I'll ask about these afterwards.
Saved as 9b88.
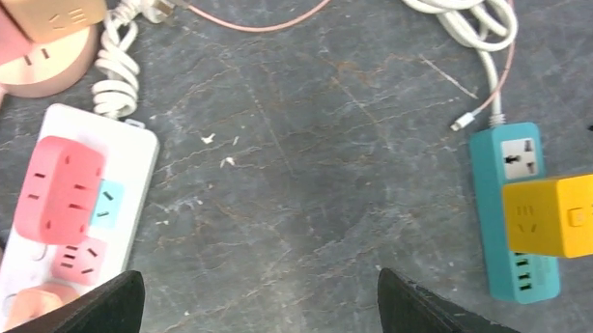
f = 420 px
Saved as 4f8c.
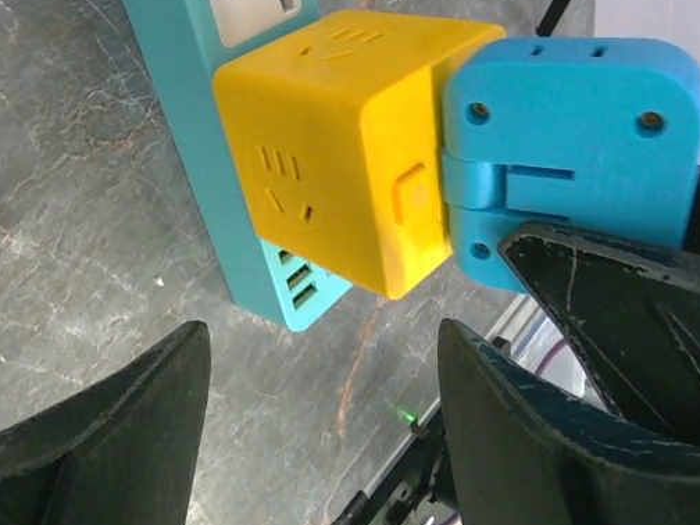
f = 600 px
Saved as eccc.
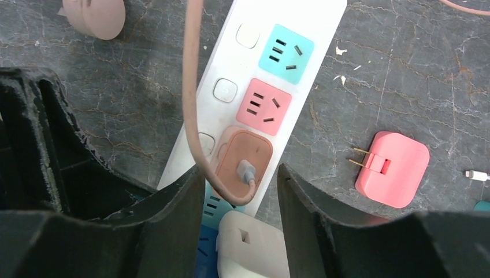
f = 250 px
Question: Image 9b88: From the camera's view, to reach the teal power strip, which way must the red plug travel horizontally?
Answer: Right

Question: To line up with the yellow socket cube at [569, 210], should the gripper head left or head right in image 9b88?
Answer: Right

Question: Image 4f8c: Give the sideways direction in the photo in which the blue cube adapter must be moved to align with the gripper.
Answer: Left

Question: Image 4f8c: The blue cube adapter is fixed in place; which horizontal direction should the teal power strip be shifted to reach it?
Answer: Right

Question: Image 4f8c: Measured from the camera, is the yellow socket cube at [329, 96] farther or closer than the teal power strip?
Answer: Closer

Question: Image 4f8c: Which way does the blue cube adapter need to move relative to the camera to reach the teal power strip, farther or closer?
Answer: Farther

